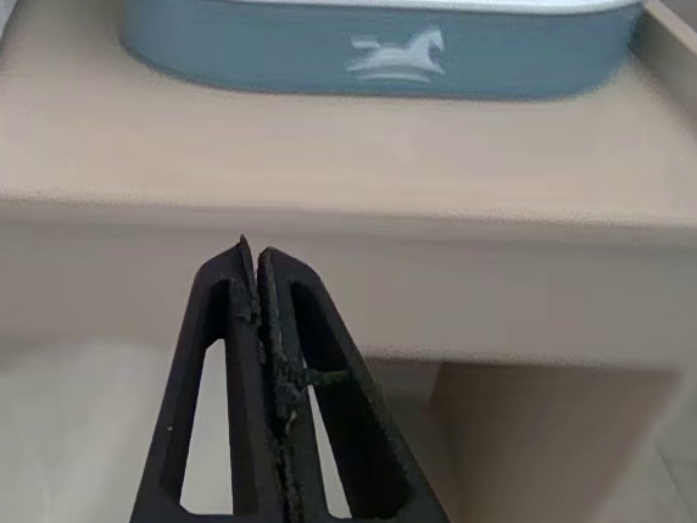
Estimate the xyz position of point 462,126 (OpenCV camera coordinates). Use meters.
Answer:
(0.060, -0.075, 0.471)

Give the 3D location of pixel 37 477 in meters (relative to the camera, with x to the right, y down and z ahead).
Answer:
(-0.255, 0.177, 0.610)

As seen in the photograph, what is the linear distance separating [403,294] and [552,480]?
31.4 centimetres

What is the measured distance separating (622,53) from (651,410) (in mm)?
224

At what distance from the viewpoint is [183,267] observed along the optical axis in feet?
1.317

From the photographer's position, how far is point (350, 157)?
1.404 feet

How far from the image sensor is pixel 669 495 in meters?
1.397

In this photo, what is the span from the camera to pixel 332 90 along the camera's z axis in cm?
48.2

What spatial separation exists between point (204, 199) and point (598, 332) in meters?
0.233

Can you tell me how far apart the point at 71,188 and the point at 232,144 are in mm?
93

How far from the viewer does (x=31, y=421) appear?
589 mm

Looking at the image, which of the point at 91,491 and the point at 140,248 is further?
the point at 91,491

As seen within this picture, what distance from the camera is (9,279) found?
0.395 meters

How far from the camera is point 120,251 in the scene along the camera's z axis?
15.42 inches

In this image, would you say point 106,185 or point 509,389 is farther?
point 509,389

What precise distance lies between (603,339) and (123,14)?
0.344 meters

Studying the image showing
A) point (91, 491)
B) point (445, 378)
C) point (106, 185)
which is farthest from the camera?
point (445, 378)

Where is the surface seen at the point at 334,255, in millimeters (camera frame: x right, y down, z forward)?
(-8, -3, 406)

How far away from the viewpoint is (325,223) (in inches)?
15.43

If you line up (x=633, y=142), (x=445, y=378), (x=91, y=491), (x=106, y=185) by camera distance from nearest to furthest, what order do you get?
(x=106, y=185) → (x=633, y=142) → (x=91, y=491) → (x=445, y=378)

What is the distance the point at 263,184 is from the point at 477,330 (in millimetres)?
146

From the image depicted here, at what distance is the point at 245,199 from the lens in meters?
0.384
